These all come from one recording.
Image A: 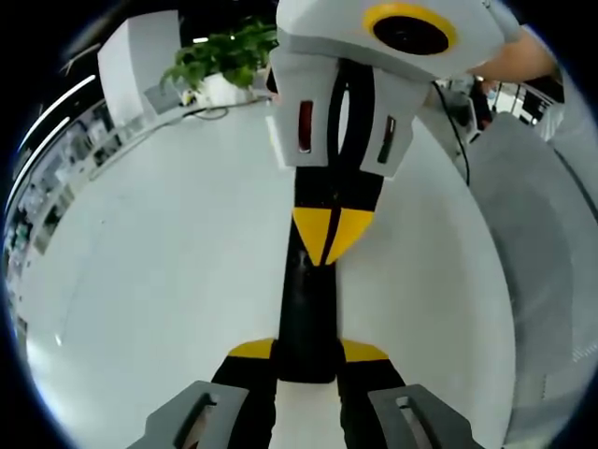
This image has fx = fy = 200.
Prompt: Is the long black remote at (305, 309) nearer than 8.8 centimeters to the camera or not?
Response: No.

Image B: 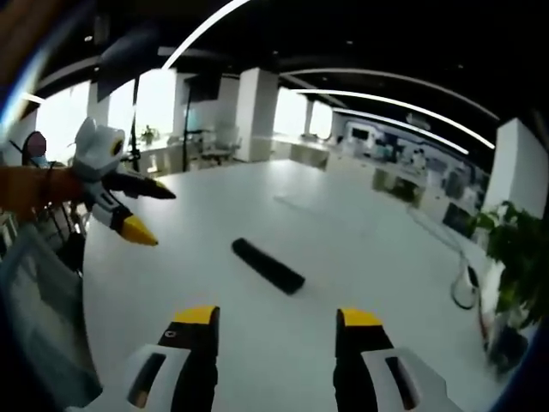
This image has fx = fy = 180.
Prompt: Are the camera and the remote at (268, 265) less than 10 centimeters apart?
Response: No.

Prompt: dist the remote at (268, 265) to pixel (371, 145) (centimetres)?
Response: 433.4

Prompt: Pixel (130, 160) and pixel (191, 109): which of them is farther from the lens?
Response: pixel (191, 109)

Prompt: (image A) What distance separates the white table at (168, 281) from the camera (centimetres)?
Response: 15.3

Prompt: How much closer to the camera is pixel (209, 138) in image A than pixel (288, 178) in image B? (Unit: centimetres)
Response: 46.4

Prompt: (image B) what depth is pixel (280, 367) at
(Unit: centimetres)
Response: 16.1

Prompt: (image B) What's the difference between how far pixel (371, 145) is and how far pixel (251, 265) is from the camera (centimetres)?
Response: 322.8

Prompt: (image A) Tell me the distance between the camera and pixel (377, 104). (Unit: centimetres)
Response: 7.8

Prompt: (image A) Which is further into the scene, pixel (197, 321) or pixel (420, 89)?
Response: pixel (197, 321)

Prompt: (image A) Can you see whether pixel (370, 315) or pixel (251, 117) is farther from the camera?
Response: pixel (251, 117)

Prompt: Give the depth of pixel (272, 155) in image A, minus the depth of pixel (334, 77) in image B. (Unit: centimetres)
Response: -275.7

